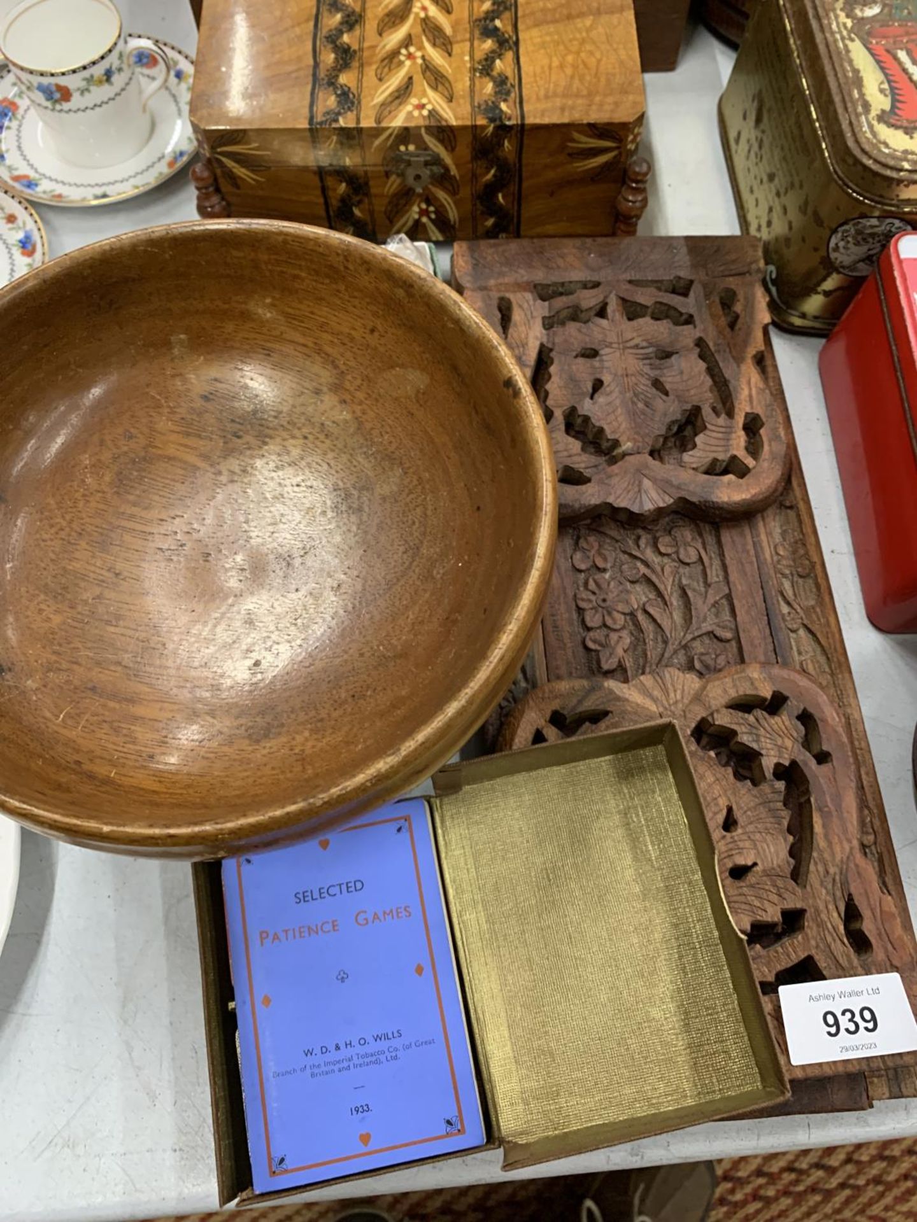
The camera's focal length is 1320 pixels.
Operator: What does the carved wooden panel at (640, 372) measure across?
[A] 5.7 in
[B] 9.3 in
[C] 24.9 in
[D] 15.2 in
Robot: [A]
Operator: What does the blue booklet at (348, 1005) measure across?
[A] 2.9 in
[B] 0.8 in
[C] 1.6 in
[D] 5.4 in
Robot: [A]
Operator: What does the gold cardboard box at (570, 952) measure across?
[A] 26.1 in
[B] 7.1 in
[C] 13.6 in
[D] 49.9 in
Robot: [B]
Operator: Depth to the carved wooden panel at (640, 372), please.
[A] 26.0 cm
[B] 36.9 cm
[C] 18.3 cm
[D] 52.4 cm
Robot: [D]
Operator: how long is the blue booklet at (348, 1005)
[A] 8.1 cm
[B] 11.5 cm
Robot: [B]
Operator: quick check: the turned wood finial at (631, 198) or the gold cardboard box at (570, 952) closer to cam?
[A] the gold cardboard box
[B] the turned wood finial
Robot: [A]
